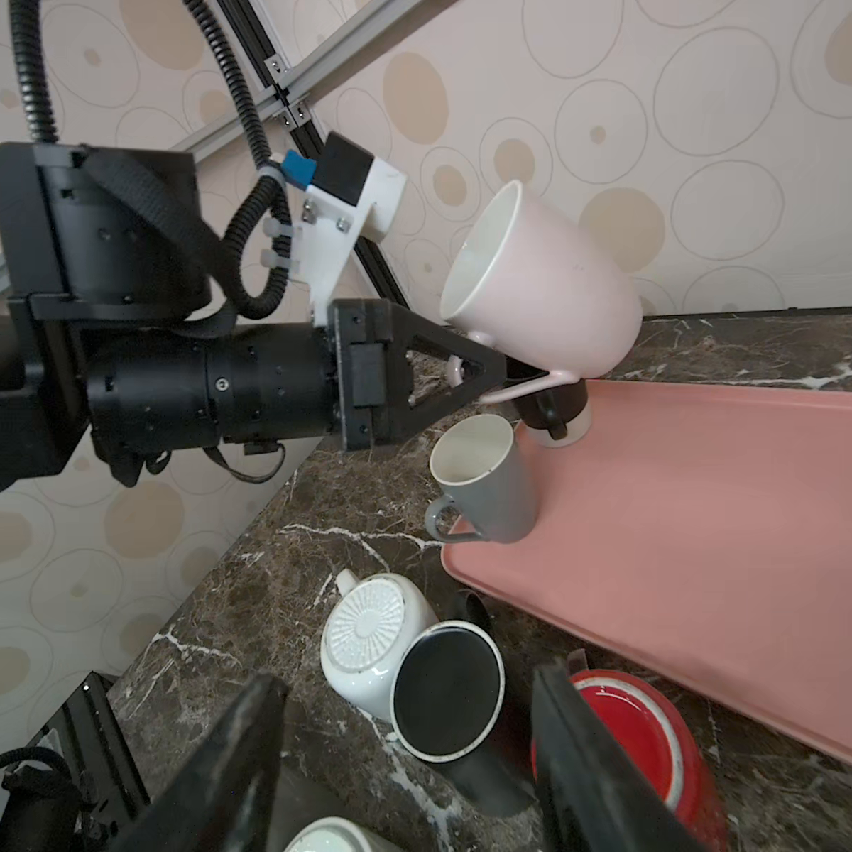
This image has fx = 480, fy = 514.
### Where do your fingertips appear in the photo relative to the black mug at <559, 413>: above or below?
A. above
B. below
B

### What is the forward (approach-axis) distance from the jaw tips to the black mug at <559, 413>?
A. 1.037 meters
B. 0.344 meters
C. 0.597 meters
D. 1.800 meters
B

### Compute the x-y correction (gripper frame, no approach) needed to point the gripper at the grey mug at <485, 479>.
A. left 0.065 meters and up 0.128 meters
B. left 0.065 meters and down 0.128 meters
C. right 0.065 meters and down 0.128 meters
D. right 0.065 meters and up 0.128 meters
C

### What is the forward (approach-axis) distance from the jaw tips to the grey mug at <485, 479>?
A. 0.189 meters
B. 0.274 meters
B

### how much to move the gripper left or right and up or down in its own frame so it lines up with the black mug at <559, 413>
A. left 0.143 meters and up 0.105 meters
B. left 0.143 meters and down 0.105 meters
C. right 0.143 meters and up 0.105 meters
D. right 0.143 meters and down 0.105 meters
D

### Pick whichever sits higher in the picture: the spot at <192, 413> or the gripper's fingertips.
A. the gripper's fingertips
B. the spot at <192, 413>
B

